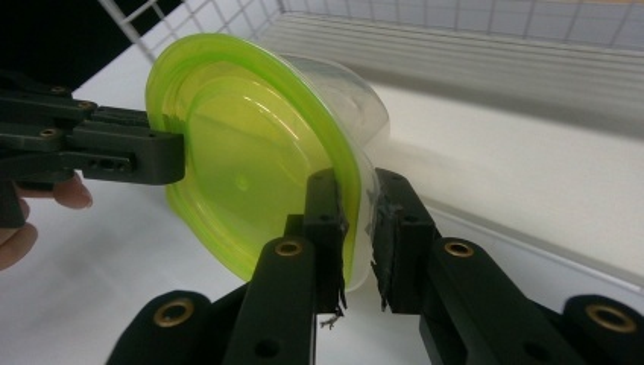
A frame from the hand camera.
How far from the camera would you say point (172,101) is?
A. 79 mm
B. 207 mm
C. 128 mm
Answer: C. 128 mm
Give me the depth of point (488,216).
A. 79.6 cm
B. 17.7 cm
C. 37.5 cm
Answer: B. 17.7 cm
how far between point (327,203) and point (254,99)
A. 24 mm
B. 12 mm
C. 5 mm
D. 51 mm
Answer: D. 51 mm
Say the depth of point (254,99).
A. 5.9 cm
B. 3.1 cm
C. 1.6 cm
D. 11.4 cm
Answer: D. 11.4 cm
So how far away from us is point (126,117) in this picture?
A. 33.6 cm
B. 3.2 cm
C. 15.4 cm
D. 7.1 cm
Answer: C. 15.4 cm
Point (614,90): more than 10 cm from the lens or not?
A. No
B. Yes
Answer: B. Yes
